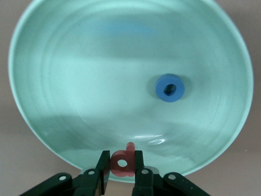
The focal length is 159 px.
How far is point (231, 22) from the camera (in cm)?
9.4
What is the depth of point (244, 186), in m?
0.20
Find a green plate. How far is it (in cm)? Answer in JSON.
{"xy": [82, 81], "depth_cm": 14.5}
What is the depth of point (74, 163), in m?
0.18
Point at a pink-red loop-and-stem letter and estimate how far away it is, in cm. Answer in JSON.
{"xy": [129, 150], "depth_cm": 14.4}
